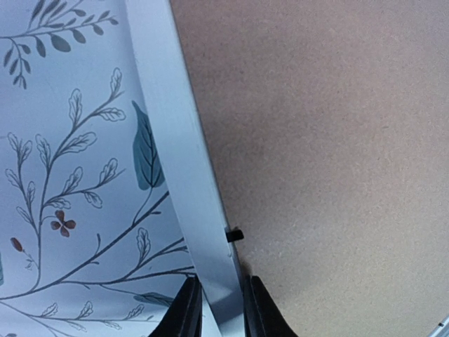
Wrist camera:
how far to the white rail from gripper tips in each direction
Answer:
17mm to the left, 53mm up, 16mm forward
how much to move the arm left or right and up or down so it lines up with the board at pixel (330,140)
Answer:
47mm to the right, 55mm up
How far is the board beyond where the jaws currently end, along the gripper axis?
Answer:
31mm
